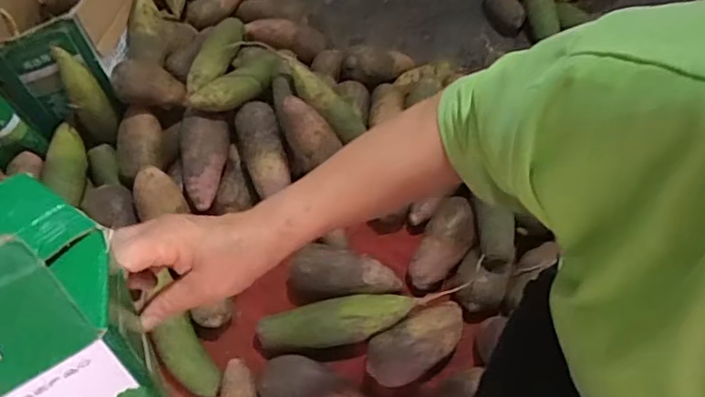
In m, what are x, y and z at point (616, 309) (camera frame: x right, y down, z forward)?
(0.141, 0.060, 0.304)

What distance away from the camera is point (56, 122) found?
3.115ft

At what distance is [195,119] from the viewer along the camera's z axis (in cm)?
89.6

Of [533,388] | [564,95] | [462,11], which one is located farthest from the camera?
[462,11]

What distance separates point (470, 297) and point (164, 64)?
2.079ft

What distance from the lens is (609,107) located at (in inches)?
10.24

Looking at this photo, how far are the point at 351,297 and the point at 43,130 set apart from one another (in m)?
0.581

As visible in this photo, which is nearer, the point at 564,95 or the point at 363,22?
the point at 564,95

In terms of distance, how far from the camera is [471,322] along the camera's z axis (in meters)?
0.875

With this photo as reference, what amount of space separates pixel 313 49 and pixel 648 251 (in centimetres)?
89.1

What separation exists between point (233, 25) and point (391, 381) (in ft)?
2.198

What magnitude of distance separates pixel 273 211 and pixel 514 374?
1.005ft

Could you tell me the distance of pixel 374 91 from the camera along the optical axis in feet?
3.335

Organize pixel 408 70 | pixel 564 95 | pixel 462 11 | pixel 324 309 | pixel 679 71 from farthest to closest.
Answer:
pixel 462 11
pixel 408 70
pixel 324 309
pixel 564 95
pixel 679 71

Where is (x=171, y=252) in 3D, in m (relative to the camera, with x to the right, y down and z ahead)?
(-0.119, 0.036, 0.378)

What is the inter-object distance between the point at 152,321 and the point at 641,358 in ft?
1.022

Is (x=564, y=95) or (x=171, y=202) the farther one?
(x=171, y=202)

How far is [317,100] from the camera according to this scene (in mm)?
885

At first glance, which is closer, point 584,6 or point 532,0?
point 532,0

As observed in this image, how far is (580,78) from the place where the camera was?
0.276 metres

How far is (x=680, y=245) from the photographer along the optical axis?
0.251 metres

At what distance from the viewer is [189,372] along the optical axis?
794 mm

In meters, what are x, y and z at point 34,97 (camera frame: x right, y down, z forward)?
(-0.494, -0.157, 0.892)
